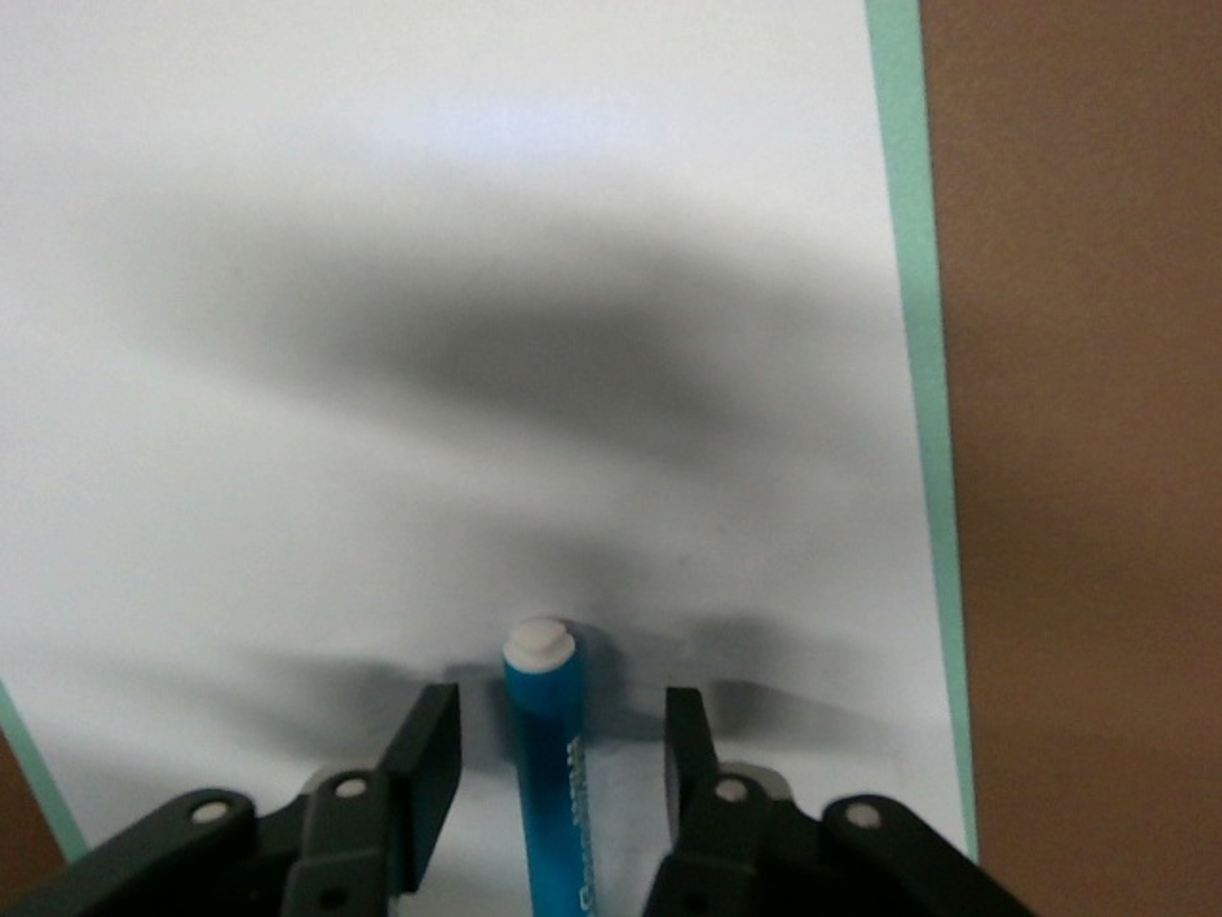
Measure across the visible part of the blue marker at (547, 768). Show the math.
True size: about 1.4 cm
Edge pixels: (518, 772), (583, 765)
Apparent size = sqrt((583 - 518)^2 + (772 - 765)^2) = 65 px
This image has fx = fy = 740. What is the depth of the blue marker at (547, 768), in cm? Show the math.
Distance = focal length * true size / apparent size = 740 * 1.4 / 65 = 15.9 cm
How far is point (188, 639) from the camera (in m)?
0.164
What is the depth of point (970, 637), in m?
0.166
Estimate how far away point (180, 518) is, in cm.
15.6
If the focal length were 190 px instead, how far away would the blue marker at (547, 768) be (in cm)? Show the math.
Distance = focal length * true size / apparent size = 190 * 1.4 / 65 = 4.1 cm
